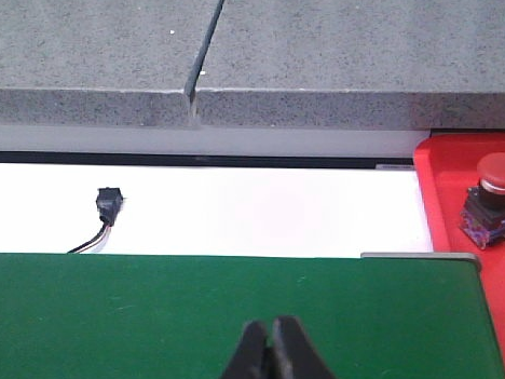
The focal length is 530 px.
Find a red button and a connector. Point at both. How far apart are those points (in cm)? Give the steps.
Red button: pixel (503, 170), depth ≈ 40.1 cm
Connector: pixel (110, 199), depth ≈ 49.0 cm
Offset in the image plane ≈ 32.2 cm
Depth offset = 49.0 − 40.1 = 8.9 cm
Total distance = √(offset in the image plane² + depth offset²) = √(32.2² + 8.9²) = 33.4 cm
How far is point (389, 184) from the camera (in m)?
0.512
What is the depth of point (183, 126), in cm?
49.8
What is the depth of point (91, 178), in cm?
53.4
